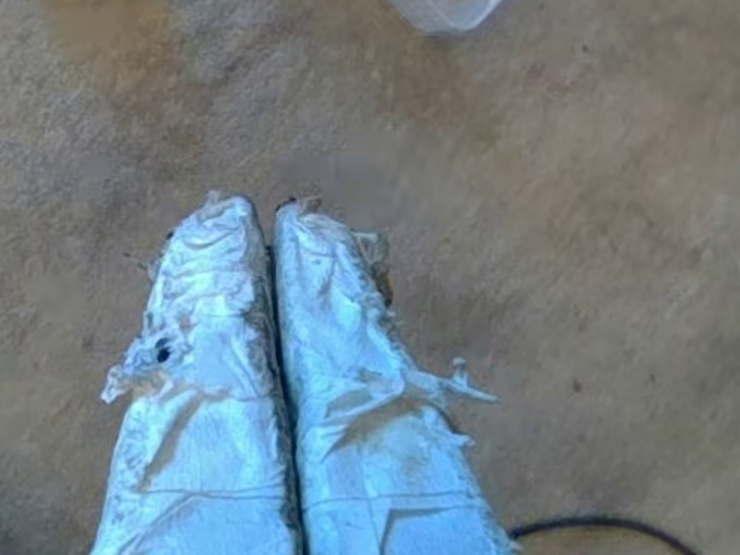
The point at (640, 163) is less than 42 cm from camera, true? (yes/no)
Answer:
no
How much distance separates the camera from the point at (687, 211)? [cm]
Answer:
63 cm
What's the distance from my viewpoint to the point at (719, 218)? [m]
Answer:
0.63 m
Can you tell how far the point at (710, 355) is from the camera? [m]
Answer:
0.63 m
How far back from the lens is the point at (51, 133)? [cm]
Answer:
55 cm
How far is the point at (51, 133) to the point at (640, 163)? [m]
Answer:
0.36 m
